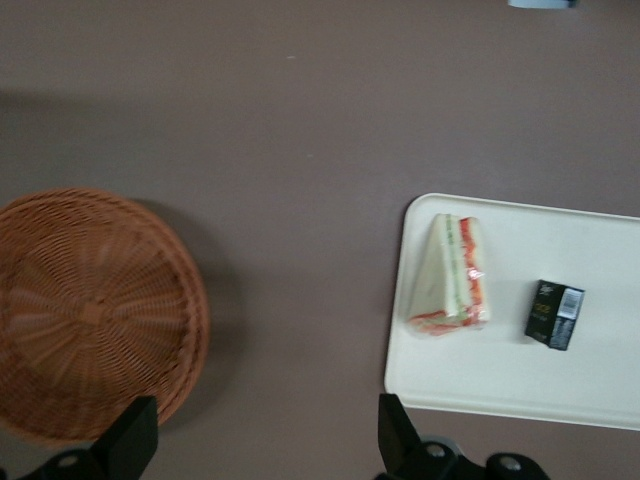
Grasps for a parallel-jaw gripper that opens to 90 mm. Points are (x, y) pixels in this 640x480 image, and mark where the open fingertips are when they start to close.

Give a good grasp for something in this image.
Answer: [[545, 351], [553, 275]]

